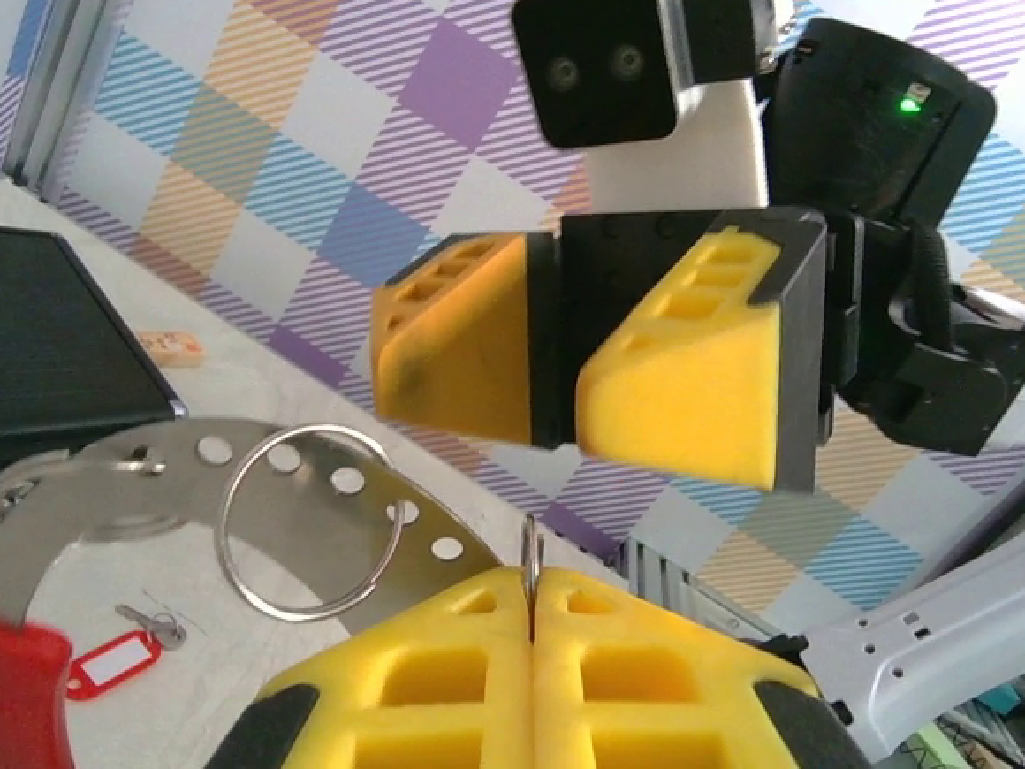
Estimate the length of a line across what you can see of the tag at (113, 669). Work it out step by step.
True size ~ 2.2 cm
Edges: (101, 645), (120, 683)
Size in the image = sqrt((120 - 101)**2 + (683 - 645)**2) = 42 px
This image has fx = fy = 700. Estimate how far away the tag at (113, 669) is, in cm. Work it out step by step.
Distance = focal length * true size / size in the image = 700 * 2.2 / 42 = 36.7 cm
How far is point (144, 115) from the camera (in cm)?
69.3
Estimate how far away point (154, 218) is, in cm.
72.4
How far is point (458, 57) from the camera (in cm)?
63.8
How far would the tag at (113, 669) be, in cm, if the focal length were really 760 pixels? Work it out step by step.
Distance = focal length * true size / size in the image = 760 * 2.2 / 42 = 39.8 cm
